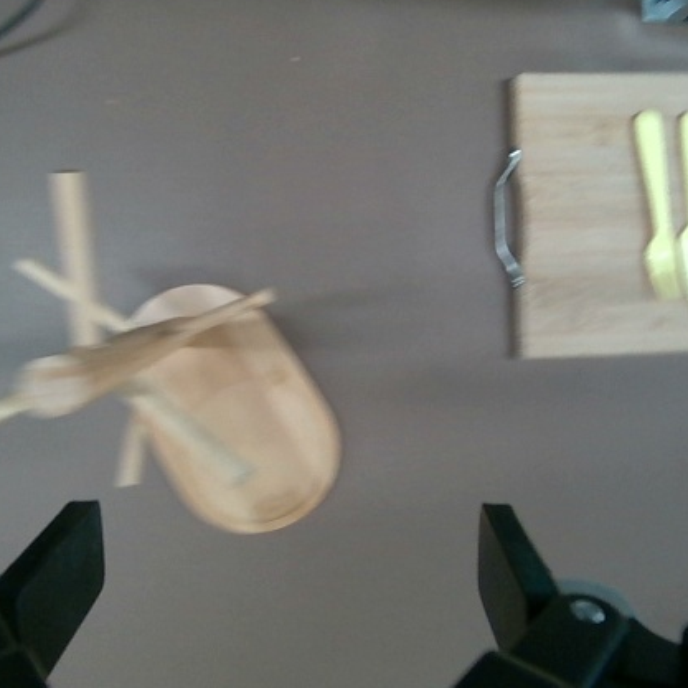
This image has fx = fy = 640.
TCP lateral offset to the cutting board near column 586, row 301 = Right 23 centimetres
the cutting board near column 586, row 301 forward distance from tips along the gripper's axis = 38 centimetres
